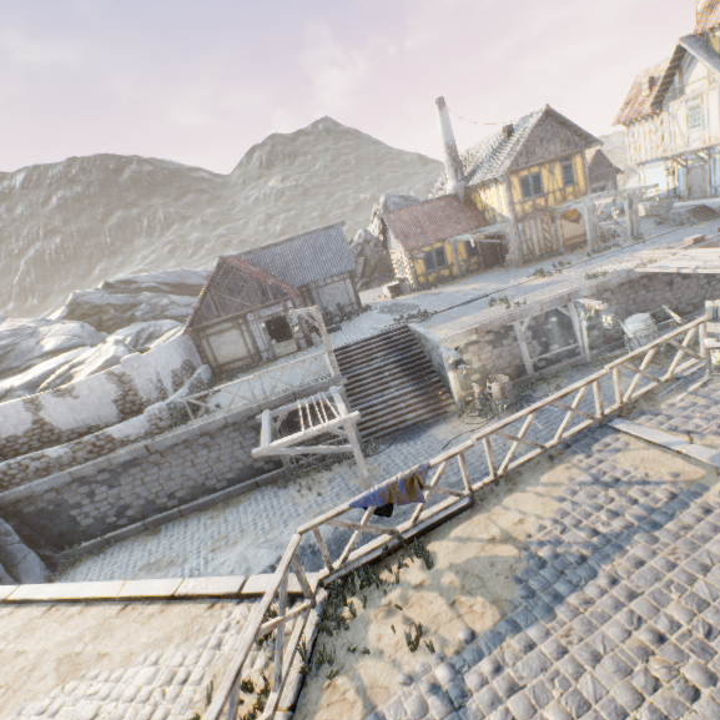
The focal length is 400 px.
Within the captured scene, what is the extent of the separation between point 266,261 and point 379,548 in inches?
894

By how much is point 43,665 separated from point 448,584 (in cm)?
709

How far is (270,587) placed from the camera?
220 inches

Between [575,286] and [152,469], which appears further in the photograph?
[575,286]

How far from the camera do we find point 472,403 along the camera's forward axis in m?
17.7

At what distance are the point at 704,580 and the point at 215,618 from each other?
722 centimetres

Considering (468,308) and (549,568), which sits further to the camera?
(468,308)

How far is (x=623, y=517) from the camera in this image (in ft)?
21.1

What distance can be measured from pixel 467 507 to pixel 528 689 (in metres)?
3.00

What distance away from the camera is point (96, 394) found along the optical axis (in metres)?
16.0

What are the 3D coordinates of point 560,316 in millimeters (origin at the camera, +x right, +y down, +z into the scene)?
(9130, -2034, 18124)

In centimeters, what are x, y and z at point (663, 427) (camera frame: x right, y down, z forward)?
(606, 133, 806)

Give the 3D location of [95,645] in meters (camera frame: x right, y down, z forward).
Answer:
(-4.60, 4.94, 7.14)

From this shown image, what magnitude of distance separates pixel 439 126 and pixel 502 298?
16035mm

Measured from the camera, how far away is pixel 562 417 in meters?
15.1

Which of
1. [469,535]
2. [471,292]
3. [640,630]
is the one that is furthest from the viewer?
[471,292]

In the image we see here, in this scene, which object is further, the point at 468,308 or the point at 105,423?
the point at 468,308

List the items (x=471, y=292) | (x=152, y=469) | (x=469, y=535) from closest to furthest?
(x=469, y=535), (x=152, y=469), (x=471, y=292)

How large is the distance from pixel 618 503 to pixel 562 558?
151 centimetres

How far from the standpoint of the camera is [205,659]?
6.28 meters

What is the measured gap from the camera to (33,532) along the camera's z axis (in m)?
15.5

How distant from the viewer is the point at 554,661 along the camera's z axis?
16.1 feet

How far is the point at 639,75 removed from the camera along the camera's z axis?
28.4m
